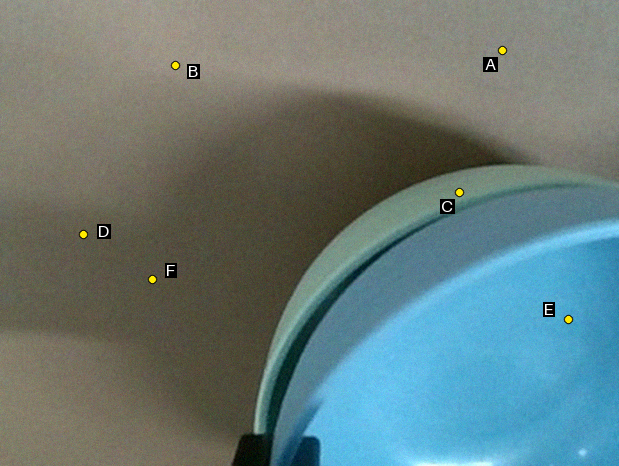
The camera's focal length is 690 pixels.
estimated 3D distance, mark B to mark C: 82 millimetres
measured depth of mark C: 153 millimetres
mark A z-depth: 189 millimetres
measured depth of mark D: 202 millimetres
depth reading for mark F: 212 millimetres
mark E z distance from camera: 187 millimetres
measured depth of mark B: 181 millimetres
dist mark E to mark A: 75 millimetres
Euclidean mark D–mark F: 25 millimetres
